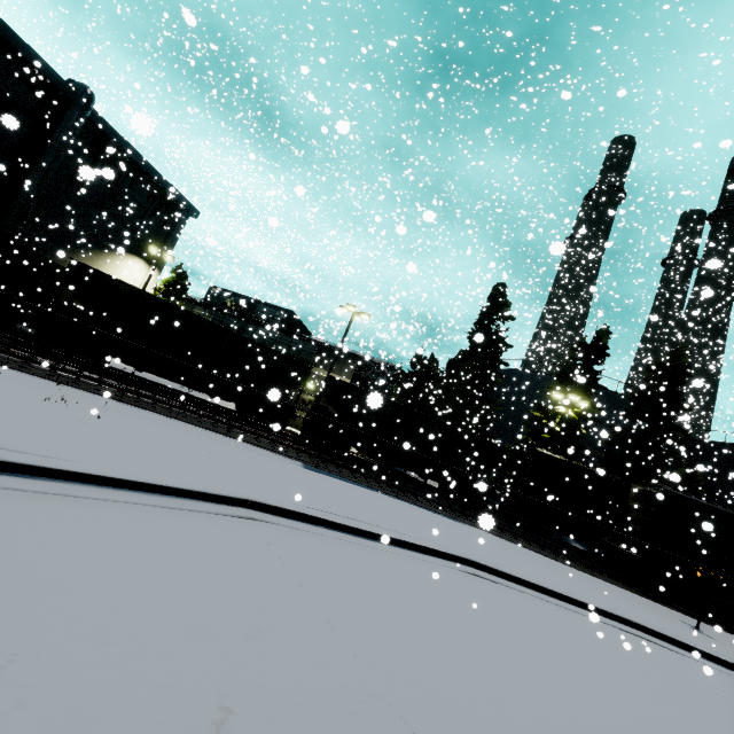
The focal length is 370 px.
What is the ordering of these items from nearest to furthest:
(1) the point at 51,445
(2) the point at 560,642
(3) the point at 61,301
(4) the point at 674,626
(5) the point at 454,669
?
(5) the point at 454,669
(1) the point at 51,445
(2) the point at 560,642
(4) the point at 674,626
(3) the point at 61,301

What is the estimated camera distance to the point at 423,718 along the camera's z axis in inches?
152

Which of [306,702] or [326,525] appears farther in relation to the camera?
[326,525]

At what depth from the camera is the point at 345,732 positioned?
329 centimetres

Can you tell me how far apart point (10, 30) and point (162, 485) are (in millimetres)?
30615

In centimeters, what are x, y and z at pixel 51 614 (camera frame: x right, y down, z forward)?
(-281, 220, 327)

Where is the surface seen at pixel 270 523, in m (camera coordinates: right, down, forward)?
(-2.01, 3.24, 7.60)

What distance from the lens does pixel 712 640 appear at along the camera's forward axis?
41.1 ft

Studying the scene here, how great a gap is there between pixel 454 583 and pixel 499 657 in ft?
9.08

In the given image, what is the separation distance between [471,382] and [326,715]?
101 feet

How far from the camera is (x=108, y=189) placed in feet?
96.0

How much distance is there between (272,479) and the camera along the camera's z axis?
1013 centimetres

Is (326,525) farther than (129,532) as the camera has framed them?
Yes

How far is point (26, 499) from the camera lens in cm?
492

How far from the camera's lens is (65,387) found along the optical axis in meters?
12.1

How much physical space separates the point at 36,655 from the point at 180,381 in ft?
56.5

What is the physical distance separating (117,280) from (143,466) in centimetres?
1369

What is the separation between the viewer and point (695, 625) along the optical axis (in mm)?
13969

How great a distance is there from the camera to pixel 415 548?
9.77 m

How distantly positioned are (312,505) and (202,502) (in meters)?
2.96

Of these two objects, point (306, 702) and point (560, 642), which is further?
point (560, 642)

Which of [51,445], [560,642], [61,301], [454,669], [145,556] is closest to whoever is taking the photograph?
[145,556]

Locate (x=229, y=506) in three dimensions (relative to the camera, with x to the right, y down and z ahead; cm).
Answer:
(-279, 284, 747)
